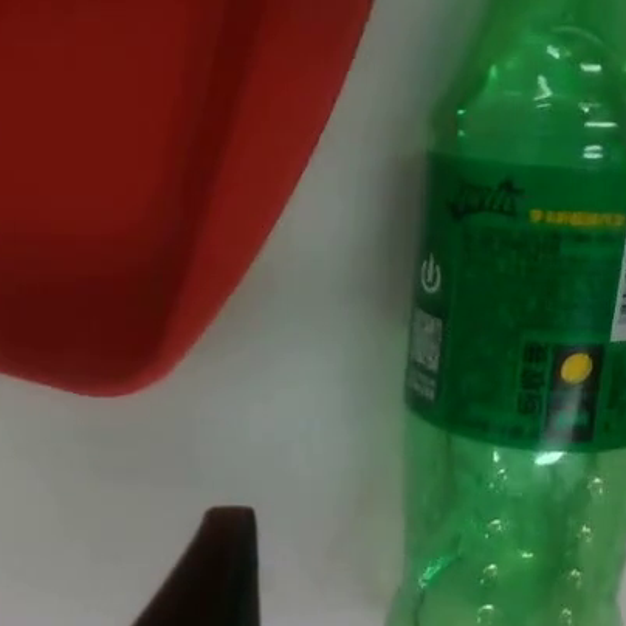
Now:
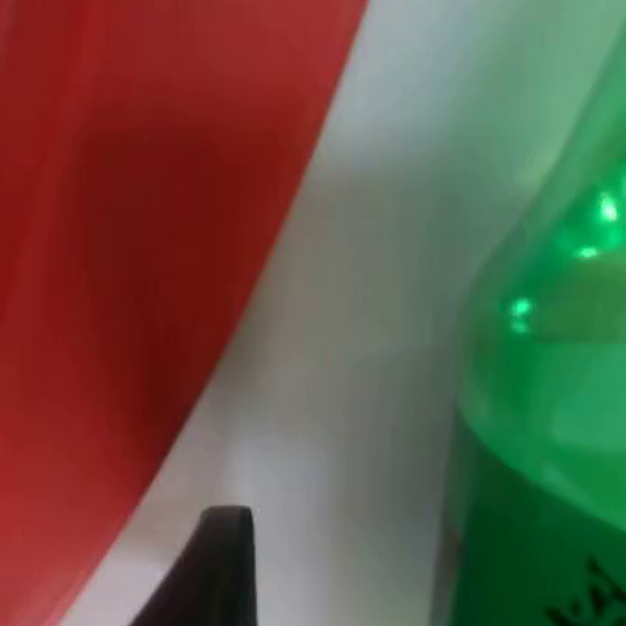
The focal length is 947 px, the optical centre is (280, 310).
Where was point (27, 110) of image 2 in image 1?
[229, 33]
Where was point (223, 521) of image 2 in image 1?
on the gripper
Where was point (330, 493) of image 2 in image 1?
[380, 229]
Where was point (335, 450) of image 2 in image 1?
[382, 205]
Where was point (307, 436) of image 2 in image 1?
[367, 198]
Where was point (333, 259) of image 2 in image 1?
[378, 102]
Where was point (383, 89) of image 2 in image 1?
[401, 14]
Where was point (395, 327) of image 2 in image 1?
[411, 137]
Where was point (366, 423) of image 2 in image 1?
[397, 190]
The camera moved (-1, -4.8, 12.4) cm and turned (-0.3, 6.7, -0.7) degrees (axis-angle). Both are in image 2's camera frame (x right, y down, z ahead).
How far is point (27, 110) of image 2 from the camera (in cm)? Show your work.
Match in image 1: (229, 33)
Lens distortion: small
Without the rotation = (229, 33) rotated by (0.3, -6.7, 0.7) degrees = (120, 23)
Parallax in x = 120 - 27 = 93 px
Pixels from centre = 120 - 280 = -160 px
Depth = (focal length * move right - pixels from centre * move ahead) / parallax = (947 * (-1) - (-160) * 12.4) / 93 = (-947 - (-1984)) / 93 = 1037 / 93 = 11.2 cm
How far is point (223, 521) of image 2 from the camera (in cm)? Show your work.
Match in image 1: it moves with the camera, so can't triangulate
Depth: about 11.1 cm
